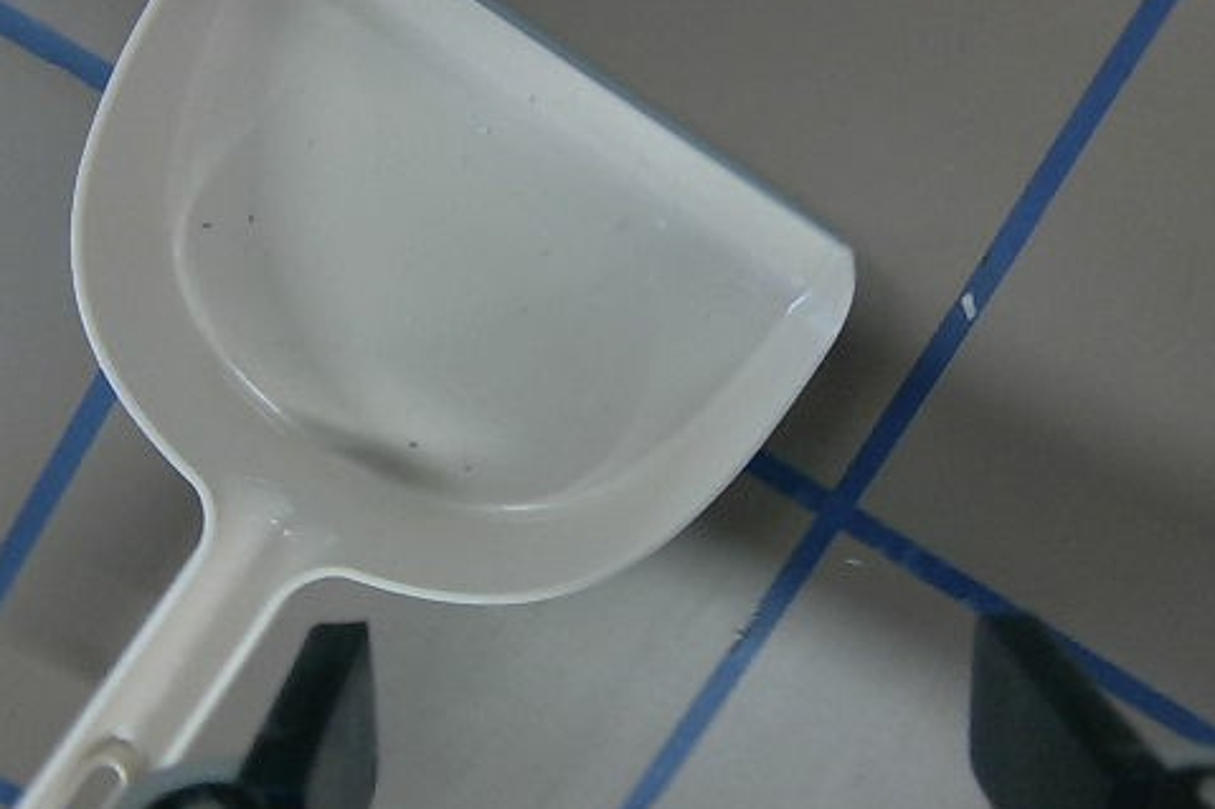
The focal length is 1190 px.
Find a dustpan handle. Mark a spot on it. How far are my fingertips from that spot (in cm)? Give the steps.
Where the fingertips would meet: at (673, 642), depth ≈ 15.9 cm
Dustpan handle: at (249, 561), depth ≈ 35.7 cm
Ahead = object depth - fingertip depth = 35.7 - 15.9 = 19.8 cm
Right of the fingertips ≈ -11.3 cm
Down from the fingertips ≈ 2.4 cm
Straight-line distance = √(ahead² + right² + down²) = √(19.8² + (-11.3)² + 2.4²) = 22.9 cm
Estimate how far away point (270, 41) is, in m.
0.377
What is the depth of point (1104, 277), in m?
0.403
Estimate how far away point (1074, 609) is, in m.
0.421
